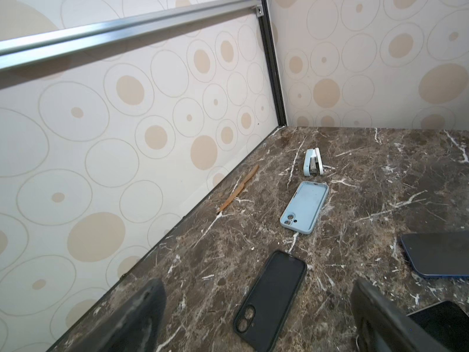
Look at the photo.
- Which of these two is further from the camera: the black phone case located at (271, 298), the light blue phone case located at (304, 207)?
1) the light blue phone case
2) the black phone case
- 1
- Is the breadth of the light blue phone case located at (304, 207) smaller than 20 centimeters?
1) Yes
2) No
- 1
